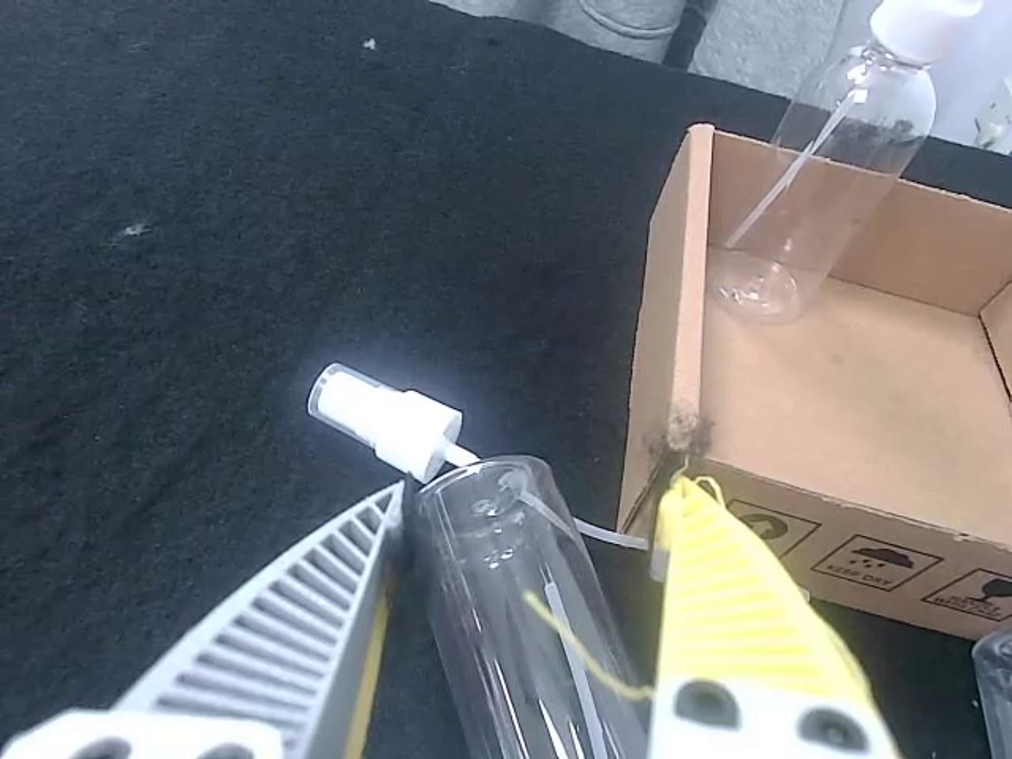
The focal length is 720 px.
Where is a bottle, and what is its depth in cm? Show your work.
Pixel: (862, 109)
Edge pixels: (788, 110), (893, 180)
Size in pixels = sqrt((893 - 788)^2 + (180 - 110)^2) = 126 px
Physical size: about 4.3 cm
Depth = focal length * physical size / size in pixels = 720 * 4.3 / 126 = 24.6 cm
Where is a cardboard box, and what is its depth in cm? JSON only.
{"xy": [856, 418], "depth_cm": 26.4}
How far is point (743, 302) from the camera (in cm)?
29.3
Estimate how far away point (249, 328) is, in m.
0.253
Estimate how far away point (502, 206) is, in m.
0.312
